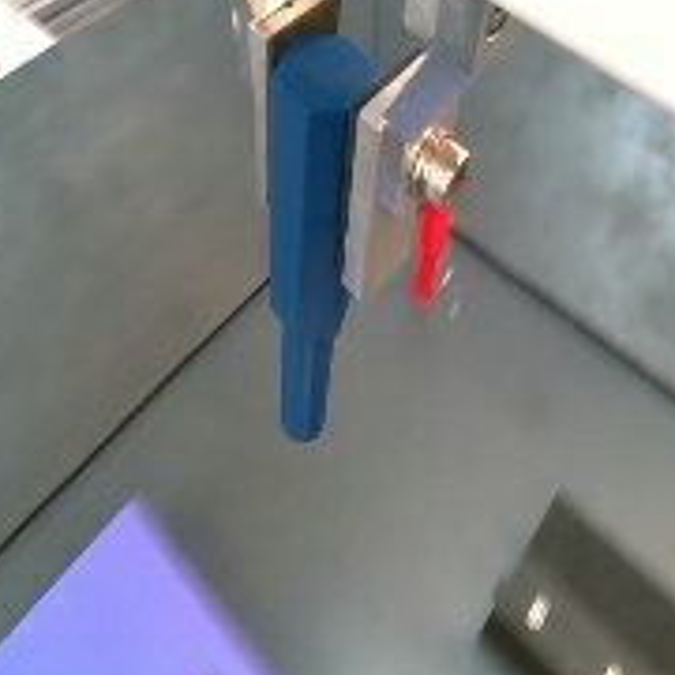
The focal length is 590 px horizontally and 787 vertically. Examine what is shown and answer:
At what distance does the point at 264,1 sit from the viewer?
12.7 centimetres

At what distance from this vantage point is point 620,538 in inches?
17.11

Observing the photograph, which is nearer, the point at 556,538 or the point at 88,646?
the point at 88,646

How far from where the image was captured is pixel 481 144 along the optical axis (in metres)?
0.562

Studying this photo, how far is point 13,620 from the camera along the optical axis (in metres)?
0.378

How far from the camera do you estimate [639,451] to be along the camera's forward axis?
0.471m

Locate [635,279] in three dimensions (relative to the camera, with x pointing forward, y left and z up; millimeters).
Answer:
(505, -247, 36)

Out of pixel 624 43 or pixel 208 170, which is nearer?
pixel 624 43

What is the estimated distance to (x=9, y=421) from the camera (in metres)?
0.398

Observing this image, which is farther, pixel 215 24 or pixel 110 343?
pixel 215 24

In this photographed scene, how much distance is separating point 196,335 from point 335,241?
1.206 ft

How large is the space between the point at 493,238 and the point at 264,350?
228mm

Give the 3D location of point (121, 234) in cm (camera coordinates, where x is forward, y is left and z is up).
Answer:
(44.9, 16.9, 6.1)

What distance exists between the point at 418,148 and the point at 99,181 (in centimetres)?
38.5

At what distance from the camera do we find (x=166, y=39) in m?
0.471

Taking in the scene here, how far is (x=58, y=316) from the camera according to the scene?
41.9cm

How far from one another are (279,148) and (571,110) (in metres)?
0.465

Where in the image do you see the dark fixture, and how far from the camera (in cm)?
[613,646], 38.9 cm
